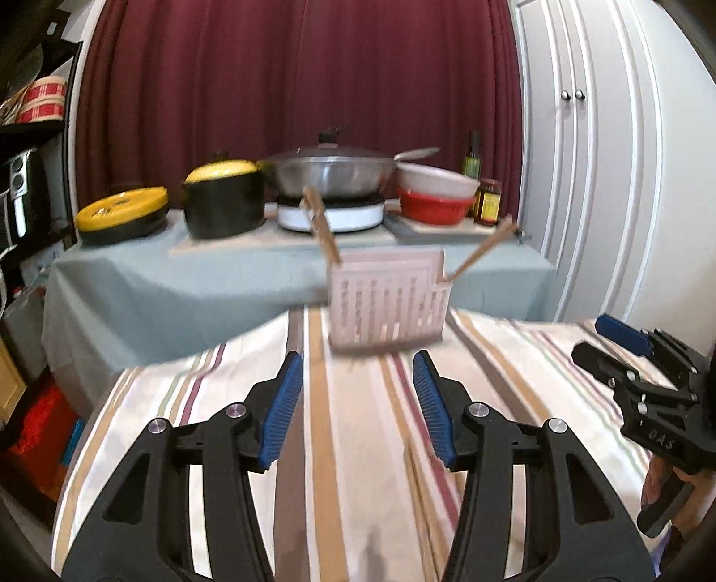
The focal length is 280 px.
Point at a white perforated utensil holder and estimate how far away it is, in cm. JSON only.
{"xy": [386, 296], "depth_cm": 38.0}
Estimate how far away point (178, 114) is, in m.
0.688
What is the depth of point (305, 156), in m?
0.483
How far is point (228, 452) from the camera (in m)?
0.058
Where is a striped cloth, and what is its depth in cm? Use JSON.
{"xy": [356, 500], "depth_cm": 21.0}
